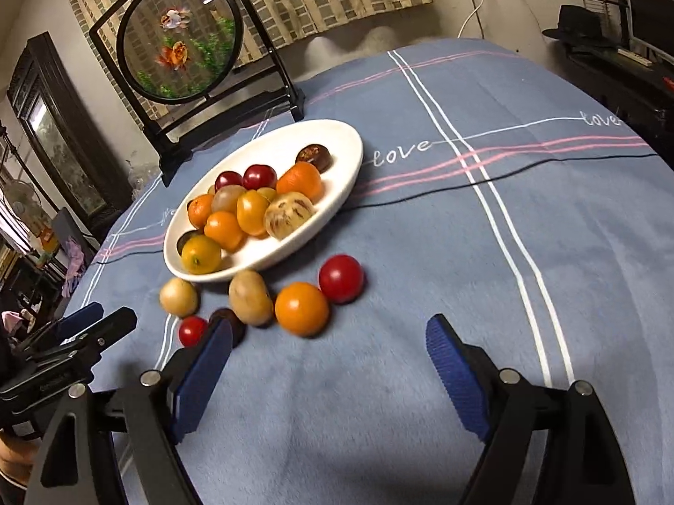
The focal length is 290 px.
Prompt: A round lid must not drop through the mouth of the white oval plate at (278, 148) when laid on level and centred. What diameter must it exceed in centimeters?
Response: roughly 24.7 centimetres

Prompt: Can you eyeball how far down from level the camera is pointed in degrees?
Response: roughly 45 degrees

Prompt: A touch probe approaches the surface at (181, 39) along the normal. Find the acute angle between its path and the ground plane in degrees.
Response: roughly 0 degrees

